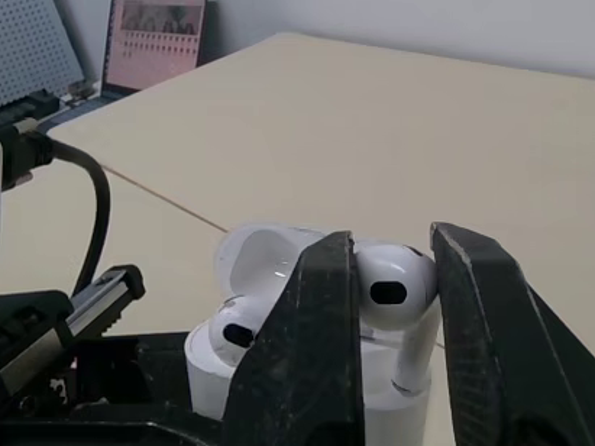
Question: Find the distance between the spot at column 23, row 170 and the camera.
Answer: Depth: 0.160 m.

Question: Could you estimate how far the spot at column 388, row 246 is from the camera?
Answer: Its depth is about 0.093 m.

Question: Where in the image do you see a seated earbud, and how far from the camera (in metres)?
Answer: column 233, row 326, 0.121 m

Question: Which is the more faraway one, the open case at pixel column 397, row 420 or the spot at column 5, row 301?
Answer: The spot at column 5, row 301 is deeper.

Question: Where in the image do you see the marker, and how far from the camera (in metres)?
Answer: I can't tell, because I don't see any marker.

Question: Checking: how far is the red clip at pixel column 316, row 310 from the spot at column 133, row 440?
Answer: I can't see the red clip here.

